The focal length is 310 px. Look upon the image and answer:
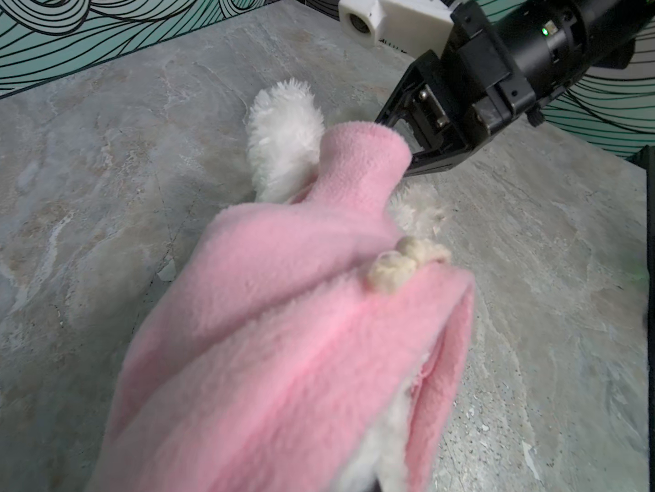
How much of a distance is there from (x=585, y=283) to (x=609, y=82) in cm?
38.5

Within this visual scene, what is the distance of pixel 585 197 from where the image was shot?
42.2cm

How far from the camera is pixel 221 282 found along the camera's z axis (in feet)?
0.26

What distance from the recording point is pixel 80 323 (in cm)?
23.1

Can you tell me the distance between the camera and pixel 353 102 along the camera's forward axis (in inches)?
18.22

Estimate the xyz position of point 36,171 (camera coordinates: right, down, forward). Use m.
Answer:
(-0.291, -0.070, 0.302)

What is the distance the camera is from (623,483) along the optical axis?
233 millimetres

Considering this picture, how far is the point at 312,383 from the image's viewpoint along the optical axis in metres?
0.06

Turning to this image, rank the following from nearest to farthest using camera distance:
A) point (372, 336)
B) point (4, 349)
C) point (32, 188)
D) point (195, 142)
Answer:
point (372, 336) → point (4, 349) → point (32, 188) → point (195, 142)

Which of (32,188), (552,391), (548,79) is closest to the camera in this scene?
(548,79)

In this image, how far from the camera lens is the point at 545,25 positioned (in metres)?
0.18

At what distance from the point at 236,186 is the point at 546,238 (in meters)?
0.36

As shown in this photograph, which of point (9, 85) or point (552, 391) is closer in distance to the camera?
point (552, 391)

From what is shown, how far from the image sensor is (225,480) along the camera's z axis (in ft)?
0.18

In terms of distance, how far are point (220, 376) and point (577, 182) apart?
54.3cm

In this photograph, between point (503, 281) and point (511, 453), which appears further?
point (503, 281)

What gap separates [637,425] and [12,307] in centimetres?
50.9

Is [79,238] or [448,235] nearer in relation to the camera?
[79,238]

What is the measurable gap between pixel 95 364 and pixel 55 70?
16.34 inches

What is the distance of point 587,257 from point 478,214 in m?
0.13

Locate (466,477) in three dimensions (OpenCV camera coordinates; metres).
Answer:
(0.098, 0.153, 0.218)

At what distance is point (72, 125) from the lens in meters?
0.34

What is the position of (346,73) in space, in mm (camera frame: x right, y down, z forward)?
(30, -263, 506)
